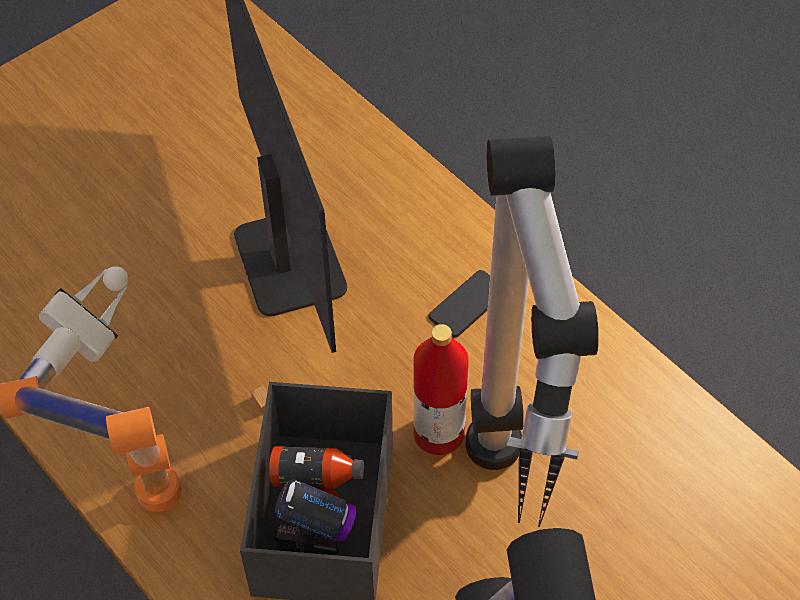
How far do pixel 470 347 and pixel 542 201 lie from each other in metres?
0.770

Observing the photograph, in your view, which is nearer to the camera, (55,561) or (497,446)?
(497,446)

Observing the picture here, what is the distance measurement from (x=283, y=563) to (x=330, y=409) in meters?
0.298

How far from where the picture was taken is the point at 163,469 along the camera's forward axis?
2263 millimetres

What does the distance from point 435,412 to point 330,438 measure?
22.4cm

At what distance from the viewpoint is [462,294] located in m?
2.591

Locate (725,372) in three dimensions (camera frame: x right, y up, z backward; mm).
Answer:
(776, -173, -3370)

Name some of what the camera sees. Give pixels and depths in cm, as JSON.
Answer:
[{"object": "jar", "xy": [315, 510], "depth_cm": 214.3}, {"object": "bottle", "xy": [439, 392], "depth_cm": 224.2}]

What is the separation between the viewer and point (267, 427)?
89.57 inches

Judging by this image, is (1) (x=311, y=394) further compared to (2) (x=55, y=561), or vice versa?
(2) (x=55, y=561)

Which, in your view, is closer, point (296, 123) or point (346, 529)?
point (346, 529)

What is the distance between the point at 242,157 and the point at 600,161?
1.277 meters

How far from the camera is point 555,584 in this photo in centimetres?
172.7

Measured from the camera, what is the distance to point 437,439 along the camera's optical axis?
93.13 inches

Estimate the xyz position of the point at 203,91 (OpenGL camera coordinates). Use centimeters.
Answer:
(-40.3, 42.7, -289.9)

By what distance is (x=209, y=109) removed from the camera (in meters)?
2.870

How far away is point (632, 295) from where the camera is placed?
3.501 meters

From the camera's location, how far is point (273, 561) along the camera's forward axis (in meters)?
2.146
